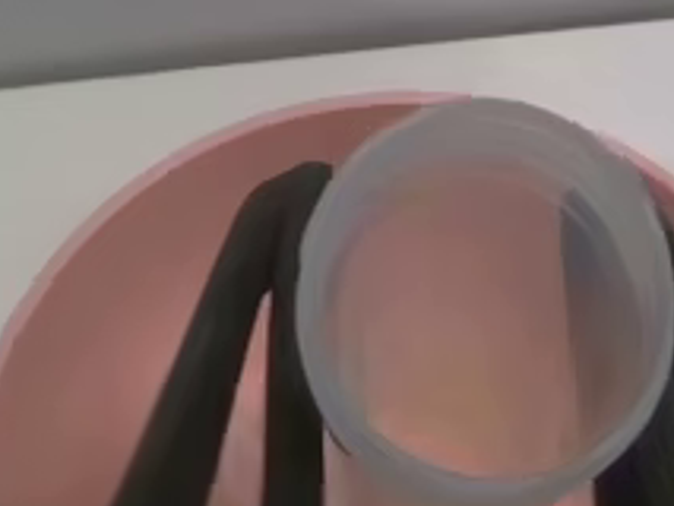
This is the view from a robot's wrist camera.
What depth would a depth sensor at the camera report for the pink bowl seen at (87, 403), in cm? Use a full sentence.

In camera coordinates, the pink bowl seen at (87, 403) has a depth of 19.4 cm.

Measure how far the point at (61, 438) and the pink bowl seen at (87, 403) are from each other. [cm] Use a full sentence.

The distance of the point at (61, 438) from the pink bowl seen at (87, 403) is about 0.9 cm.

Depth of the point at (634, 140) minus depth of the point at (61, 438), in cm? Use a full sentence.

The point at (634, 140) is more remote from the camera than the point at (61, 438) by 8.5 cm.

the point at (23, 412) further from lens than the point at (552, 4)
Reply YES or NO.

NO

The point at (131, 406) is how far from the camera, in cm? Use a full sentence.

The range from the camera to the point at (131, 406) is 20.7 cm.

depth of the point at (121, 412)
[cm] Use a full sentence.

In this image, the depth of the point at (121, 412) is roughly 20.5 cm.

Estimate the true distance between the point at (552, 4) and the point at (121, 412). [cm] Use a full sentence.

The real-world distance between the point at (552, 4) and the point at (121, 412) is approximately 16.3 cm.

